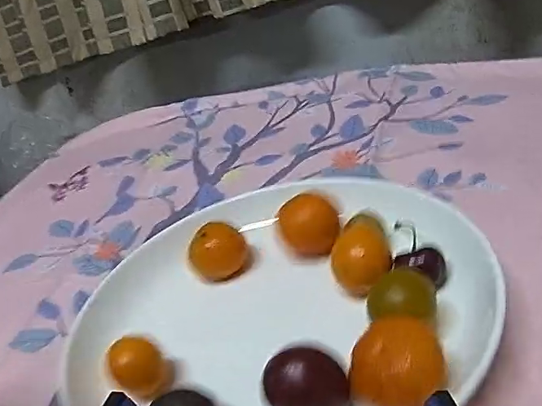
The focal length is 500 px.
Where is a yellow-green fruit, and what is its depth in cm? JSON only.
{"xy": [402, 297], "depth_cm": 24.2}
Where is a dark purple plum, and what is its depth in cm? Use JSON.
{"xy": [306, 389], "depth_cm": 21.4}
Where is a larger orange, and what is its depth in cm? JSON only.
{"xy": [398, 364], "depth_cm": 20.9}
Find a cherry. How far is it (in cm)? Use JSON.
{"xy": [430, 264], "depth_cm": 27.4}
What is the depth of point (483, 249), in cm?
26.1
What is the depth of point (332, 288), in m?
0.31
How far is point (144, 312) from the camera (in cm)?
33.6
